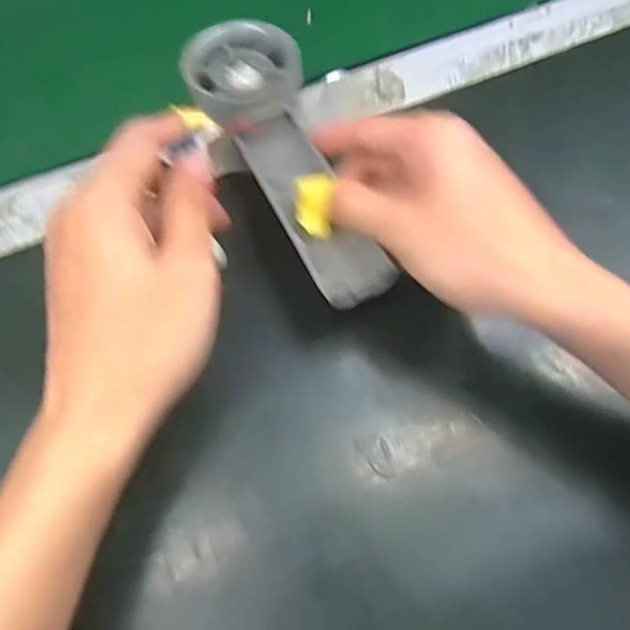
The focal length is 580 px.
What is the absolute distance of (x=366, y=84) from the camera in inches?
14.24

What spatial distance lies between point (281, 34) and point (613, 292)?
202 millimetres

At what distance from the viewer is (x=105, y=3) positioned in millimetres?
492

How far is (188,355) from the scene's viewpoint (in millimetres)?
215

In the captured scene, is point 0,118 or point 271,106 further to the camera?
point 0,118

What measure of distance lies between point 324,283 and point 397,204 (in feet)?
0.151

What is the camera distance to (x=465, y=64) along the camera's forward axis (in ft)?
1.219

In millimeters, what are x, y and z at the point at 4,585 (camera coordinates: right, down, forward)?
(-98, 85, 183)

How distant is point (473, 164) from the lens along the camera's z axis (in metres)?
0.235

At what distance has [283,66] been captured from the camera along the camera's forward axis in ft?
0.969

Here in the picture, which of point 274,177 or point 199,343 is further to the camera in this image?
point 274,177

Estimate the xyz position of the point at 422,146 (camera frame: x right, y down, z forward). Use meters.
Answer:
(0.045, -0.070, 0.241)

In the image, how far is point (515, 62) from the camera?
373 millimetres

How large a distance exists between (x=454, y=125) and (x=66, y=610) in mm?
237

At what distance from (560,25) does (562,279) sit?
0.252 metres

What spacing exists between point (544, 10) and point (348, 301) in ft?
0.898

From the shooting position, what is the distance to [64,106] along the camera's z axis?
483 mm

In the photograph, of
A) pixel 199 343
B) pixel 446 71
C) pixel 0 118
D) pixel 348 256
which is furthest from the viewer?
pixel 0 118

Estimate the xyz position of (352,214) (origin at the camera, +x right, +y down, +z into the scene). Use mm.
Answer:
(16, -44, 253)

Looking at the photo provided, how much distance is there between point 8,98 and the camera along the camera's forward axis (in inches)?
17.95

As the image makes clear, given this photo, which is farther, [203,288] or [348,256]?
[348,256]

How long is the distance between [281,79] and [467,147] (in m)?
0.111

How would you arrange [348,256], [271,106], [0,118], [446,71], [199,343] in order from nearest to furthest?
1. [199,343]
2. [348,256]
3. [271,106]
4. [446,71]
5. [0,118]
